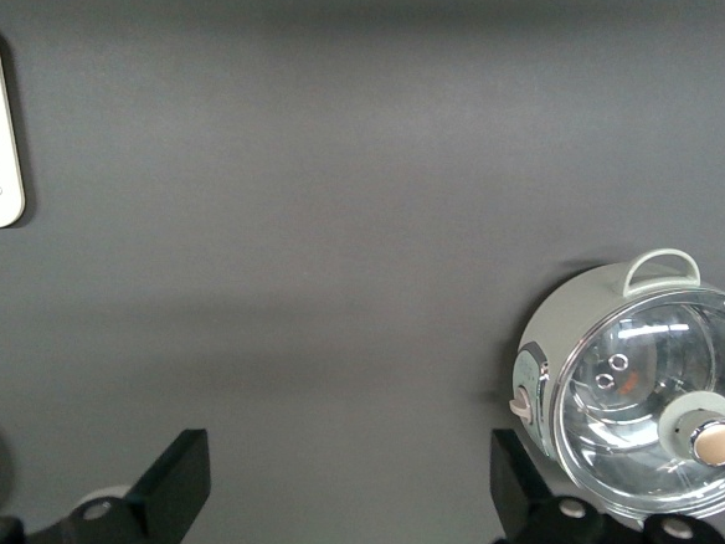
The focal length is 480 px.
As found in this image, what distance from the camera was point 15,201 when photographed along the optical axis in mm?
556

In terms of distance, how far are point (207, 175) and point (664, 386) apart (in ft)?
1.863

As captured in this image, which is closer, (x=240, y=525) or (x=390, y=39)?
(x=390, y=39)

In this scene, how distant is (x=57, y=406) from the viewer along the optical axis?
2.011ft

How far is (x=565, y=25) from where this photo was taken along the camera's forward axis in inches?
20.01

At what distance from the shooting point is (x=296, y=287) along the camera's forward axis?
0.574 meters

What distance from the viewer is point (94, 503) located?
0.356ft

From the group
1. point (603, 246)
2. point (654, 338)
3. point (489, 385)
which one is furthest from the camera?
point (489, 385)

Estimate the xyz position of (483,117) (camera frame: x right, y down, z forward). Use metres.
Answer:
(0.134, -0.171, 0.529)

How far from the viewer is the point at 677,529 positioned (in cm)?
9.1

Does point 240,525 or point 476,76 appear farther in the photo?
point 240,525

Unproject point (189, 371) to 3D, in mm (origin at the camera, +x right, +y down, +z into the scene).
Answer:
(-215, 124, 599)

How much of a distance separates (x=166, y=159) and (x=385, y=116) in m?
0.251

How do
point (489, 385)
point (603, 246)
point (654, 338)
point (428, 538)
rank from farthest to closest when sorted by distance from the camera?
point (428, 538) > point (489, 385) > point (603, 246) > point (654, 338)

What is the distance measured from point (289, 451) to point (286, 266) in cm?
24.3

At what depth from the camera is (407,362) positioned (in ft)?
1.936

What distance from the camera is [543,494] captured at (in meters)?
0.113

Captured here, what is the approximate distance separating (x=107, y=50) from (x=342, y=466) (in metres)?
0.562

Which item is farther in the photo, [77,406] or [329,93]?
[77,406]

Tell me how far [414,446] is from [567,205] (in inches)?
13.85

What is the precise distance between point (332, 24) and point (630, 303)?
41.7cm

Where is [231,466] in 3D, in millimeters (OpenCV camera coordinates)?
(-170, 253, 625)

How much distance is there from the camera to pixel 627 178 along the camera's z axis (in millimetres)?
538
